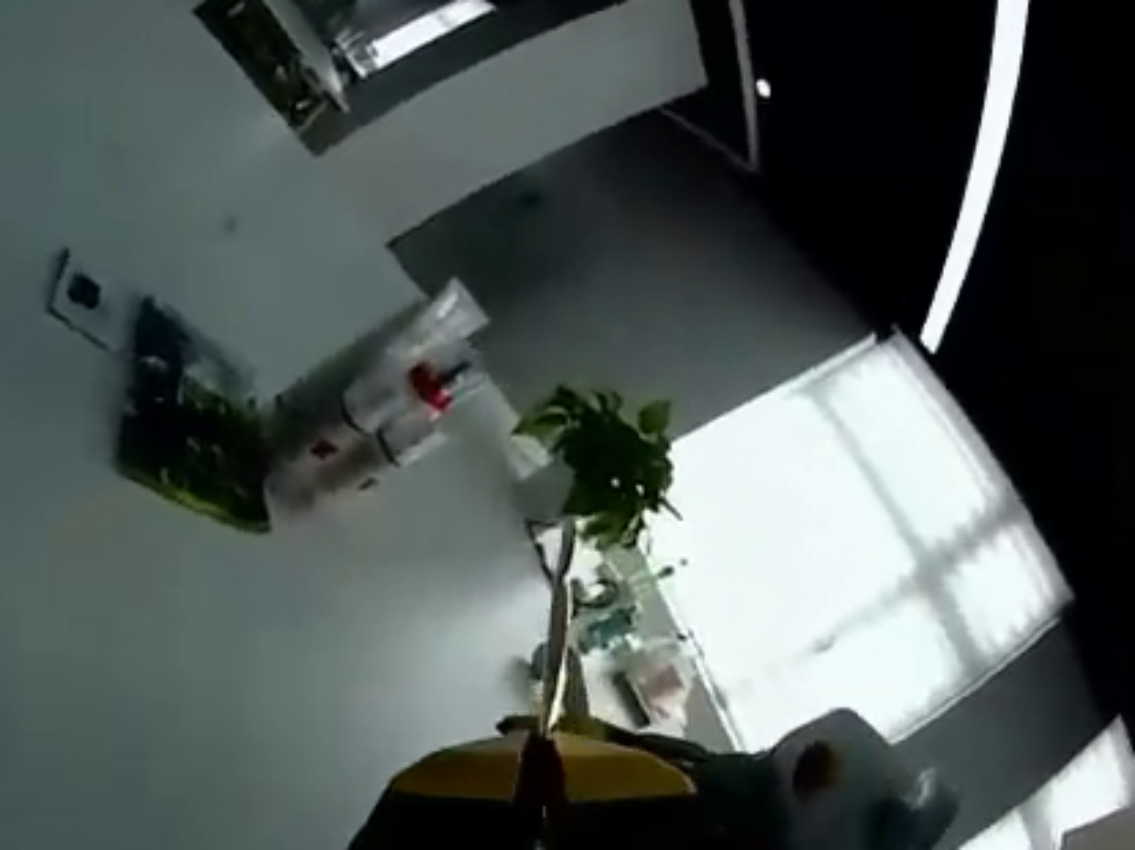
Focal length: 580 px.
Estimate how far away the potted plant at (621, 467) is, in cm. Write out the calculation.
Actual size ≈ 26.8 cm
Edges: (546, 467), (670, 467)
Size in pixels = 670 − 546 = 124 px
Depth = focal length × actual size ÷ size in pixels = 580 × 26.8 ÷ 124 = 125.4 cm
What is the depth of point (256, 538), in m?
0.331
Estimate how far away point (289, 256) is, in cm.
60.4
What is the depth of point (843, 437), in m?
2.494
